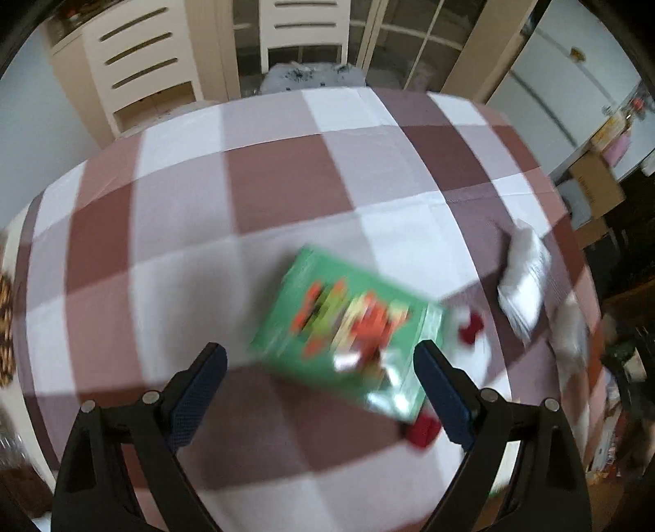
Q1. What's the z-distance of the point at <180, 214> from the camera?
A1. ~7.7 inches

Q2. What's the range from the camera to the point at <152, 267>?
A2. ~7.0 inches

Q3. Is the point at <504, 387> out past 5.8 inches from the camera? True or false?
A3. true

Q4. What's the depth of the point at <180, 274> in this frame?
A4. ~7.1 inches

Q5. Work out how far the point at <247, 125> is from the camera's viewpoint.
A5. ~9.2 inches

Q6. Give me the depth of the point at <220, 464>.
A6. ~5.6 inches

